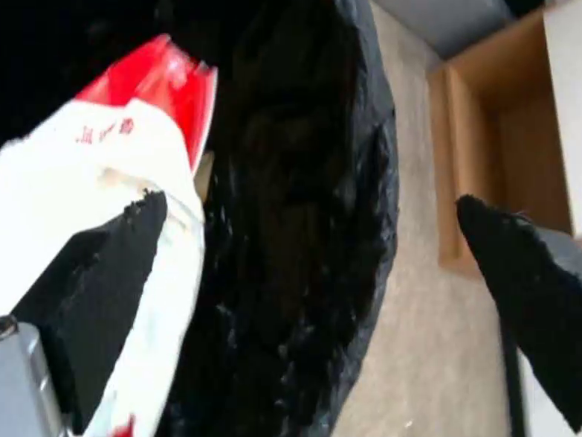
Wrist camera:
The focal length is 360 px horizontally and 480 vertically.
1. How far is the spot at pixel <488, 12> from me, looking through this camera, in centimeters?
Somewhere near 87.9 centimeters.
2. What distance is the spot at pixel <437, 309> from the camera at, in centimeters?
I'd say 81.6 centimeters.
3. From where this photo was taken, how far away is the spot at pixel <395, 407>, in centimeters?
Depth: 68.1 centimeters.
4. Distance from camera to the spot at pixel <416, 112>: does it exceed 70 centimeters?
yes
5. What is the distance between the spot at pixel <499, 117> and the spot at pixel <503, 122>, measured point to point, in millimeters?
Looks like 16 millimeters.
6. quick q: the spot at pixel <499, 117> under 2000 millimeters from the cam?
yes
